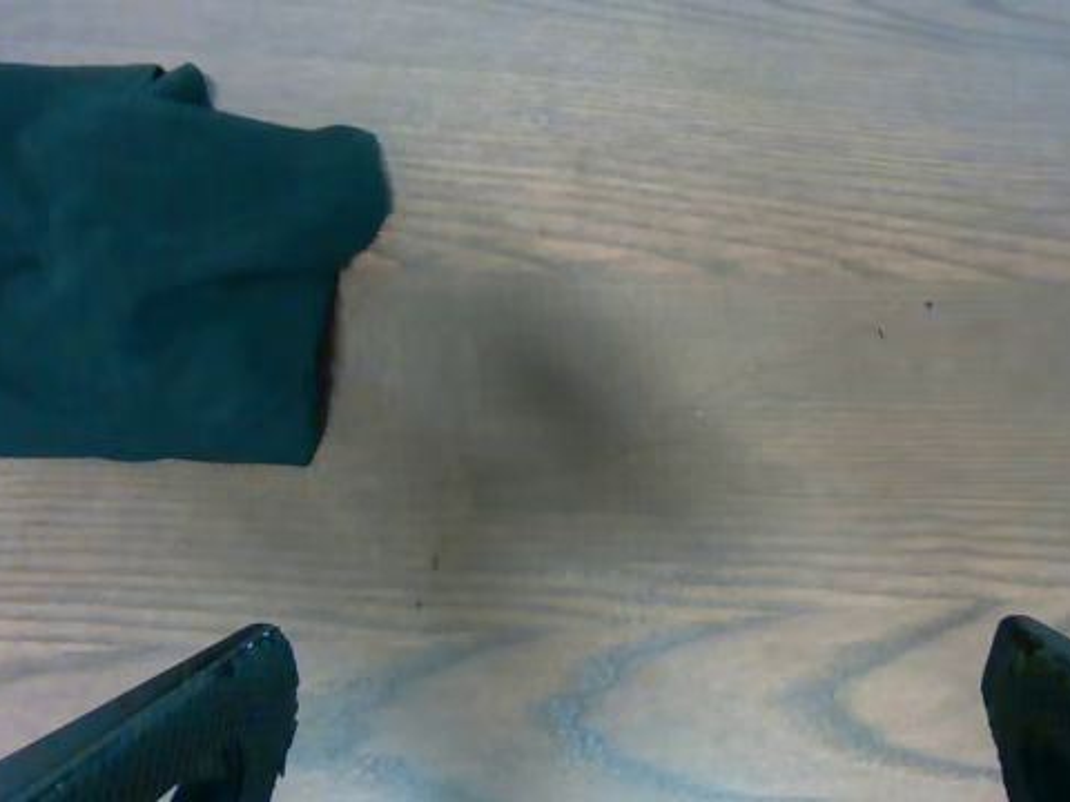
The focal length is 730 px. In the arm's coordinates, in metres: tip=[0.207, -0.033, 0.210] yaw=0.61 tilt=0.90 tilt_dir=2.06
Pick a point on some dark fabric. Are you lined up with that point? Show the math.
Dark fabric: at (141, 226)
Going straight down, the gripper lands at: (536, 712)
Offset right in the image ≈ -0.180 m
Offset up in the image ≈ 0.184 m
Image right, in the arm's axes = (cos(yaw), sin(yaw)) = (cos(0.61), sin(0.61)) = (0.820, 0.573)
Image up, in the arm's axes = (-sin(yaw), cos(yaw)) = (-0.573, 0.820)
Move = offset right × image right + offset up × image up = -0.180 × (0.820, 0.573) + 0.184 × (-0.573, 0.820) = (-0.253, 0.048) m
New position = tip + move = (0.207, -0.033) + (-0.253, 0.048) = (-0.046, 0.015) m
Length of the move = √((-0.253)² + 0.048²) = 0.258 m
Lined up (within 0.02 m)? 0.258 ≥ 0.02, so no
